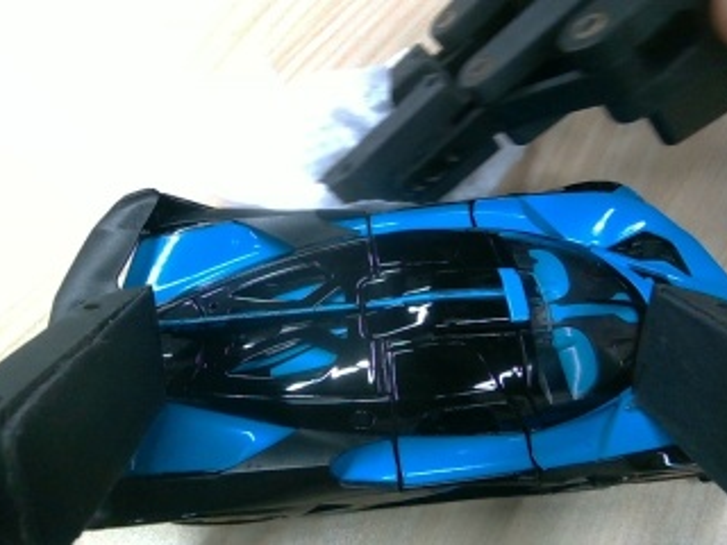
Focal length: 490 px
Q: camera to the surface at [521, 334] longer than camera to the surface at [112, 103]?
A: No.
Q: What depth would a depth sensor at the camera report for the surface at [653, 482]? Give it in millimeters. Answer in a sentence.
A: The camera sees the surface at [653, 482] at a depth of 110 mm.
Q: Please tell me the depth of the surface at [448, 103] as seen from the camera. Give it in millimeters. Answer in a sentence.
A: The photo places the surface at [448, 103] at a depth of 105 mm.
